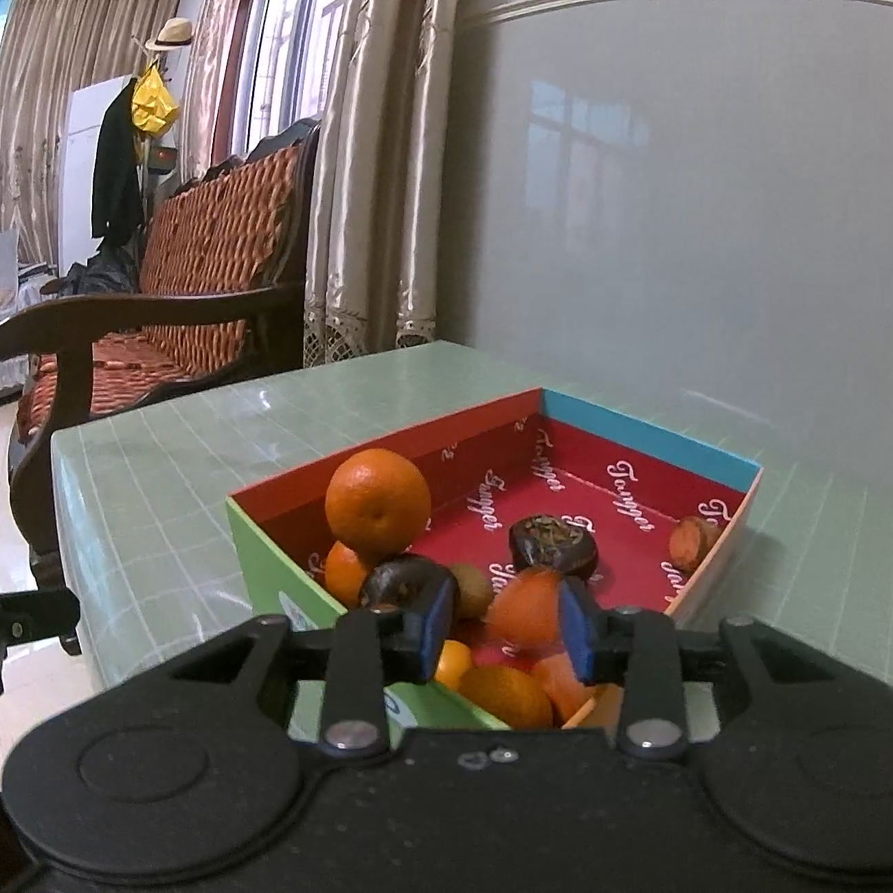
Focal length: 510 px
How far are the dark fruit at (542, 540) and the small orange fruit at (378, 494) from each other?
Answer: 9.3 centimeters
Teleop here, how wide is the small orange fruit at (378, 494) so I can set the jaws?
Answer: 4.1 centimeters
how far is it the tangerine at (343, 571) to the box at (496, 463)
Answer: 15.9 centimeters
